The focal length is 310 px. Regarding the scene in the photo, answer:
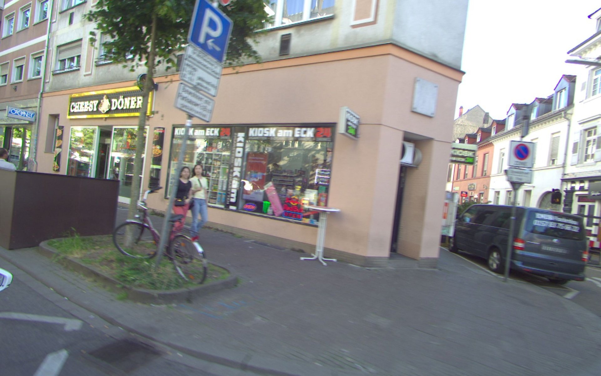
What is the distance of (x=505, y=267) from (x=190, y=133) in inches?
384

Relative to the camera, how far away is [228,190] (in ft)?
28.1

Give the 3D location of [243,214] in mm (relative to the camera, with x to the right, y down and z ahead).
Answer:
(-1538, 455, 8187)

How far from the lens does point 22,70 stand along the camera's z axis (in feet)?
56.0

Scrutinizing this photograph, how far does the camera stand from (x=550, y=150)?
862 inches

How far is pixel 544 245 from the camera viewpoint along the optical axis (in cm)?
776

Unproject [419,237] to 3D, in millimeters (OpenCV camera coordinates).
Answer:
(2737, 912, 7201)

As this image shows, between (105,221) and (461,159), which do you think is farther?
(461,159)

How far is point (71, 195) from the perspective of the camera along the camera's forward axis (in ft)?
18.6

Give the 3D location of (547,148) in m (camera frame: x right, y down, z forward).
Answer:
(17.61, -3.26, 22.13)

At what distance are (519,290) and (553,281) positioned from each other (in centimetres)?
298

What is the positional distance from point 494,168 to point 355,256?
1153 inches

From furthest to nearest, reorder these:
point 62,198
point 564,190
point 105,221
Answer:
point 564,190 → point 105,221 → point 62,198

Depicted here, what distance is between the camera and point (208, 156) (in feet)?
30.3

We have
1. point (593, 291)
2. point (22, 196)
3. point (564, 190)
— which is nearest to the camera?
point (22, 196)

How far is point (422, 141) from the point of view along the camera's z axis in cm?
736

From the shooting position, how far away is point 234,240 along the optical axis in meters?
7.57

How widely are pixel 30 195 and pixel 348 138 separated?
589 centimetres

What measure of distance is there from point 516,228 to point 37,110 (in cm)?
2028

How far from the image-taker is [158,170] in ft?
33.1

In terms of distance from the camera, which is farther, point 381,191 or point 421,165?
point 421,165

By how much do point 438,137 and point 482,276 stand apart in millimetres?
3440

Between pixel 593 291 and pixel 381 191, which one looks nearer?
pixel 381 191
